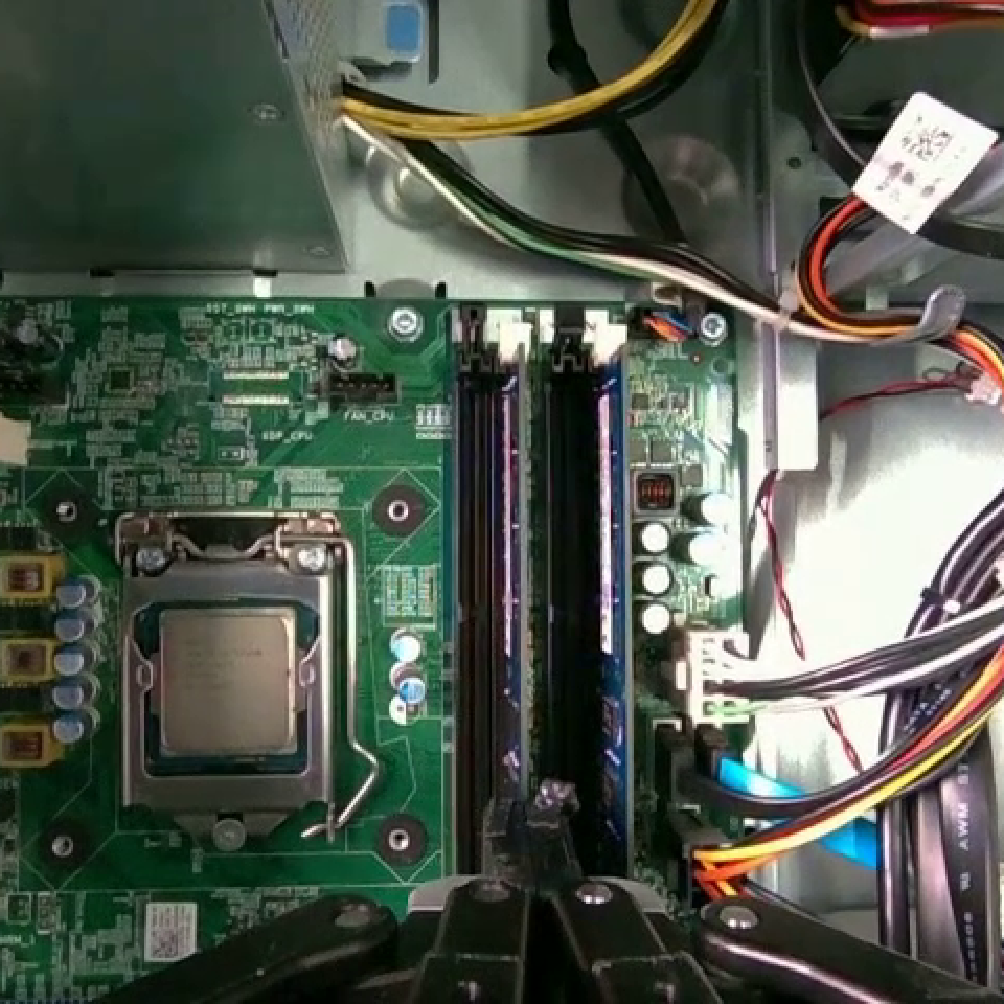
the silver-topped processor physical width - 30 mm
the power supply at pixel (59, 126) to the silver-topped processor at pixel (226, 680) dist - 112 mm
the silver-topped processor camera depth - 182 mm
range to the power supply - 130 mm
